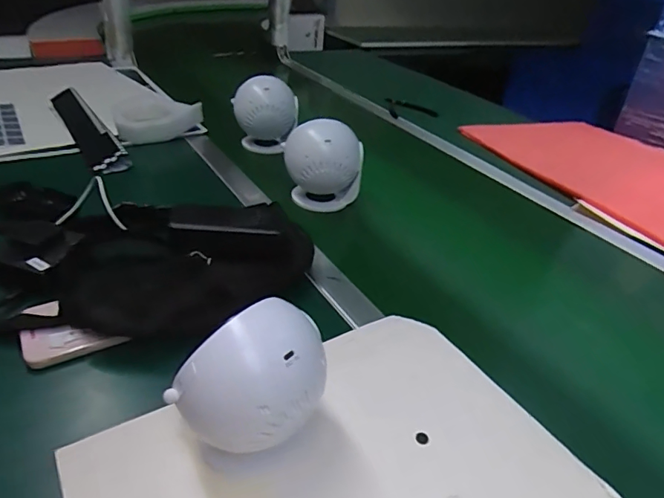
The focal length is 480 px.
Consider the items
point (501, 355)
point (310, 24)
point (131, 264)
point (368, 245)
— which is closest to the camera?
point (131, 264)

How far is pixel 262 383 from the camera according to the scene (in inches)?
11.97

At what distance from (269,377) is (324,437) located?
10.8 cm

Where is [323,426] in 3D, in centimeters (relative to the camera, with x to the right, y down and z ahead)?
(-0.7, 14.2, 38.9)

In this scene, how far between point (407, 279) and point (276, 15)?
926 mm

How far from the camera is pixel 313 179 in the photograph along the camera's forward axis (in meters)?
0.694

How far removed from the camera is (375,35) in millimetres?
2314

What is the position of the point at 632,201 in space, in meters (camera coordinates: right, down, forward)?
(0.643, -0.103, 1.038)

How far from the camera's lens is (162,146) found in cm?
86.1

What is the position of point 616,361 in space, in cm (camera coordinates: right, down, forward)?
(65.0, 25.7, 110.7)

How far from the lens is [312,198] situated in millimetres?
736

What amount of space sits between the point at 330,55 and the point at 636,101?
1062mm

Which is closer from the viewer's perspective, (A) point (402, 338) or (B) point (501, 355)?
(A) point (402, 338)

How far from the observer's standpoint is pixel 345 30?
2.185 m

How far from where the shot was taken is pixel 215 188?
0.799m

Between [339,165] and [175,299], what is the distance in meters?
0.293

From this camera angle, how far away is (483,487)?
14.30 inches

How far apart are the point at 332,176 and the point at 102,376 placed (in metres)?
0.388

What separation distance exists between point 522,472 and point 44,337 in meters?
0.430

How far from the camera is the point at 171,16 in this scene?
85.34 inches

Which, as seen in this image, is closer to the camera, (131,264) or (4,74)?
(131,264)

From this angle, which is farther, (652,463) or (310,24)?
(310,24)

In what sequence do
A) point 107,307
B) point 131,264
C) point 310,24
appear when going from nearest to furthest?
point 107,307, point 131,264, point 310,24
